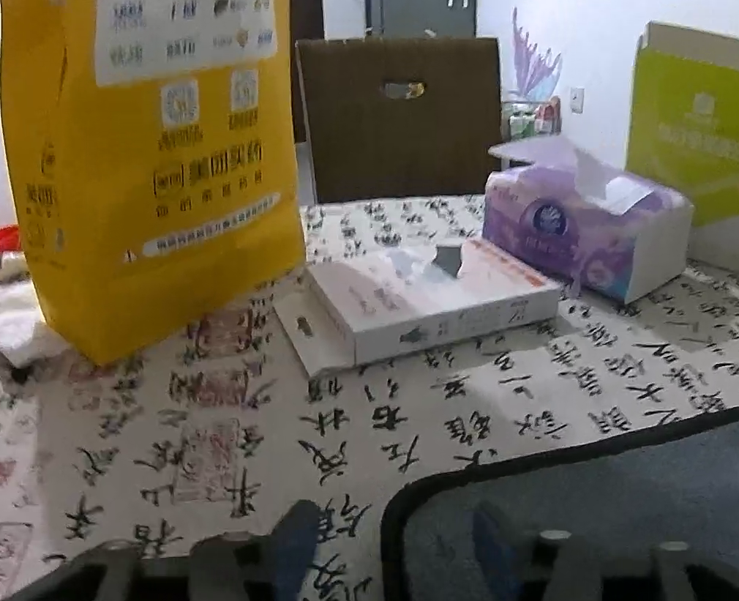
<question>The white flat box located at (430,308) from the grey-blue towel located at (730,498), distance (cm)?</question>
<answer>Approximately 17.9 centimeters.</answer>
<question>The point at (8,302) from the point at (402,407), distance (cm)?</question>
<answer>Approximately 31.4 centimeters.</answer>
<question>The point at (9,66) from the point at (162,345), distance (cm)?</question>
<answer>Approximately 20.3 centimeters.</answer>
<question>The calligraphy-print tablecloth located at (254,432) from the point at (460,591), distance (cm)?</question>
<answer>Approximately 12.5 centimeters.</answer>
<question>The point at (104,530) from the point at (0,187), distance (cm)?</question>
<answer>Approximately 273.5 centimeters.</answer>
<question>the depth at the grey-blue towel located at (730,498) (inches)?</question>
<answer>6.8 inches or so.</answer>
